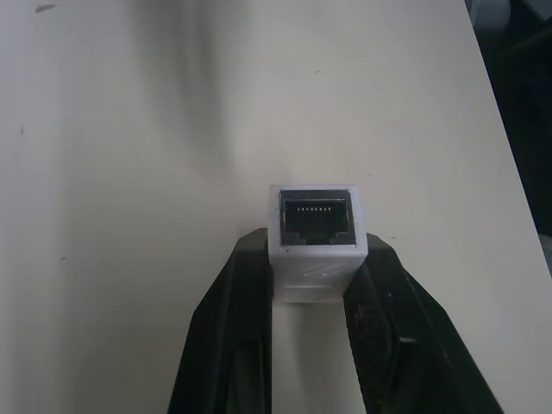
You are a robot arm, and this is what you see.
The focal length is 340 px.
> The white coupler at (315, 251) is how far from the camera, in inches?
2.8 inches
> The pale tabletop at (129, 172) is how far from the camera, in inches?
4.1 inches
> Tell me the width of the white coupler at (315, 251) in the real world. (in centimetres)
2.1 centimetres
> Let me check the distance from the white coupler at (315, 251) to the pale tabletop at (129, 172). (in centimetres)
6.7 centimetres
